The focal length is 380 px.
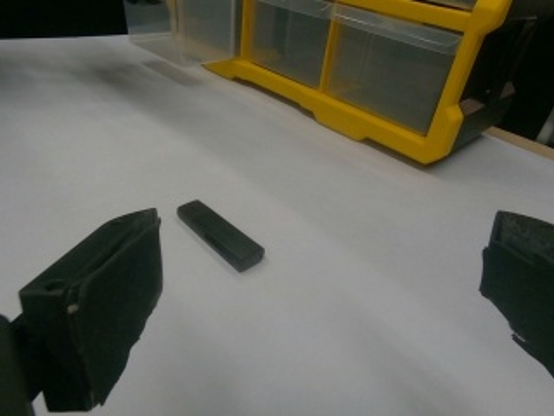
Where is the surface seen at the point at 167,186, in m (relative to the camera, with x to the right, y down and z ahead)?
(-0.075, -0.015, 0.259)

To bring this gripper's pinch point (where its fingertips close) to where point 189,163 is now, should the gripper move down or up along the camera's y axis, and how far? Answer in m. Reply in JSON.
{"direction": "up", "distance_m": 0.040}

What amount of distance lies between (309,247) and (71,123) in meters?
0.234

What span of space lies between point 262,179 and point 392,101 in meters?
0.136

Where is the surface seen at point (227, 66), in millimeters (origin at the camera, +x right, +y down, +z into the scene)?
(-58, -166, 443)

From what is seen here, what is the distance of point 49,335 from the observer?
0.063m

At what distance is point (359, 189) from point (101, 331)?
0.234 meters

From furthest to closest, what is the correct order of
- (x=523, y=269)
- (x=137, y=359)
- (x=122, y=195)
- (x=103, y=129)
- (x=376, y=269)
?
(x=103, y=129), (x=122, y=195), (x=376, y=269), (x=137, y=359), (x=523, y=269)

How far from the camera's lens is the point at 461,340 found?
7.03 inches

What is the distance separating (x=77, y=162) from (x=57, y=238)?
8.4cm

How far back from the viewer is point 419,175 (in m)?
0.305

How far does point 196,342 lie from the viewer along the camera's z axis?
6.50 inches

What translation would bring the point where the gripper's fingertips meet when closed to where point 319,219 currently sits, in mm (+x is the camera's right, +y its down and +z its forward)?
(17, 1, 134)

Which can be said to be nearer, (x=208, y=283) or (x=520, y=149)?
(x=208, y=283)

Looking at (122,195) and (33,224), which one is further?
(122,195)

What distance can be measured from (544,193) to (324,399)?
0.267 m

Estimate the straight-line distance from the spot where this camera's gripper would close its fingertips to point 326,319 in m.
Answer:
0.085

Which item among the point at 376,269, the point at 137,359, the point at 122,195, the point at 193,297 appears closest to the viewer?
the point at 137,359

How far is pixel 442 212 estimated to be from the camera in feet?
0.875

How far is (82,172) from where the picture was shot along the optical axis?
262mm

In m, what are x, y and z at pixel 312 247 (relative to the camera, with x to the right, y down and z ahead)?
(0.021, 0.023, 0.223)

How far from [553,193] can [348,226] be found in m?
0.193

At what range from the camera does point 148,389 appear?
0.147m

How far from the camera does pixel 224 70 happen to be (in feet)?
1.467

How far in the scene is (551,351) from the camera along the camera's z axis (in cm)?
6.9

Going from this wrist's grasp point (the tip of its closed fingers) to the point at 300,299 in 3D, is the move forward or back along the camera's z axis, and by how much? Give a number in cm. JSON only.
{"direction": "forward", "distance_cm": 7.8}

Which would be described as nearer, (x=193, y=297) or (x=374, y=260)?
(x=193, y=297)
